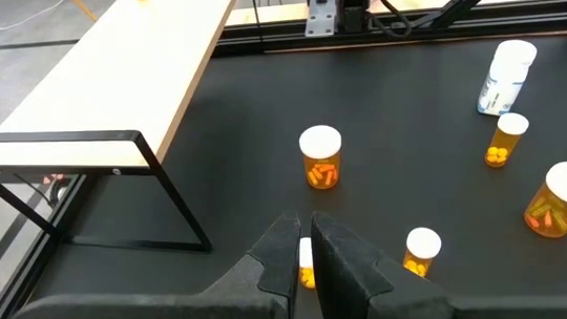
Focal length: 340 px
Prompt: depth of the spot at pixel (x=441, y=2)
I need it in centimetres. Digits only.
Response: 66

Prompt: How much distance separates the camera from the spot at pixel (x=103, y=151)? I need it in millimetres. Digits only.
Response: 290

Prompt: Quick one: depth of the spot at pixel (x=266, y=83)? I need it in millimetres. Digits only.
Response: 577

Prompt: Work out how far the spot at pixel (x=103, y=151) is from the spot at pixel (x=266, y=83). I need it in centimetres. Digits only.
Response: 34

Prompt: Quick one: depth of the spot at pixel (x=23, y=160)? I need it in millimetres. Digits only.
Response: 296

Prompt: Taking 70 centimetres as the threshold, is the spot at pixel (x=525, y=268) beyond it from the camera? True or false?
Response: False.

